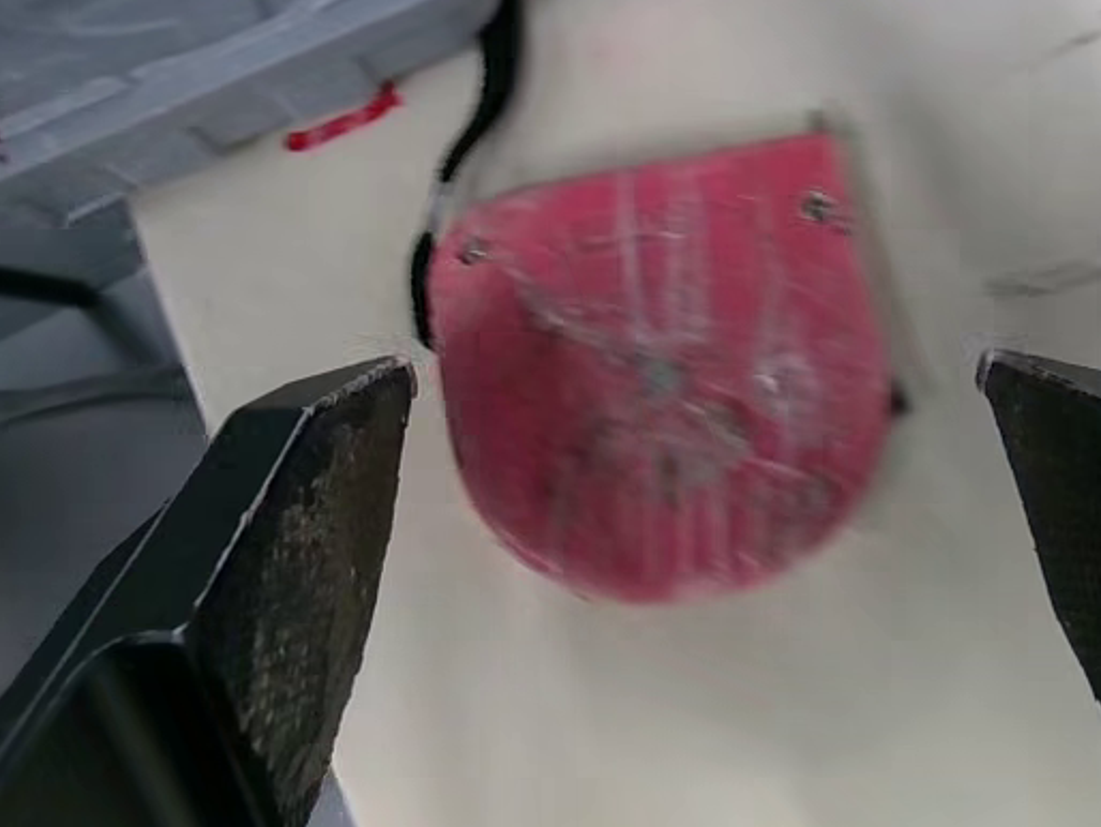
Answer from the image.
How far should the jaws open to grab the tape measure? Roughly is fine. 6 cm
